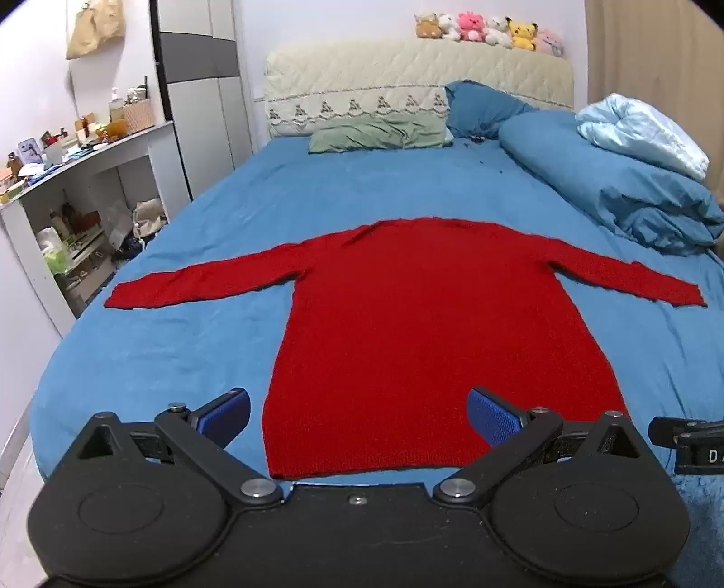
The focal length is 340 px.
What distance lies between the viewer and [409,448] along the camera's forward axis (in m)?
0.334

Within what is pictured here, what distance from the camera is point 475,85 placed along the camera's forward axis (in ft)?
4.572

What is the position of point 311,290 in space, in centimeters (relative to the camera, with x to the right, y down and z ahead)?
(-7.4, -4.2, 55.6)

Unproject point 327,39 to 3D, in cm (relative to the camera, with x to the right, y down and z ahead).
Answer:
(-16.8, -160.5, 146.6)

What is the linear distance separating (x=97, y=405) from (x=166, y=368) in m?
0.132

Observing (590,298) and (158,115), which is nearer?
(590,298)

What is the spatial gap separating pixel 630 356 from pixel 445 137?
125.8 cm

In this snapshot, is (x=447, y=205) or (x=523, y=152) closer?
(x=447, y=205)

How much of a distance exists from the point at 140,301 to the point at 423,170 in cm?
95.4

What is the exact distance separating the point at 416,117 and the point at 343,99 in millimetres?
482

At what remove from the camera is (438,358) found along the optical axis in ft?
1.387

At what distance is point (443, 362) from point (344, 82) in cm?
175.0

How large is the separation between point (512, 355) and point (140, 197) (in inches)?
55.23

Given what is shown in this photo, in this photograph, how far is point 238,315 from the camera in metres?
0.520

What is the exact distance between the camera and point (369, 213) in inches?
31.22

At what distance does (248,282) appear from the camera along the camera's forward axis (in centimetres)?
58.3

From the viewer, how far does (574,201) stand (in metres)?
0.775

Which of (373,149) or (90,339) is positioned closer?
(90,339)

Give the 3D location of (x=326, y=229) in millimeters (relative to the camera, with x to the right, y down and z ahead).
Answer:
(-69, -194, 737)

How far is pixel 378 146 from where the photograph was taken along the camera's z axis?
1.349 metres

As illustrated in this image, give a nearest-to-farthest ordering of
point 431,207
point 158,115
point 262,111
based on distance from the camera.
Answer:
point 431,207 → point 158,115 → point 262,111

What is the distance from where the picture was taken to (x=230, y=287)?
577mm

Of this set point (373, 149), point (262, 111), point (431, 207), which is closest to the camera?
point (431, 207)
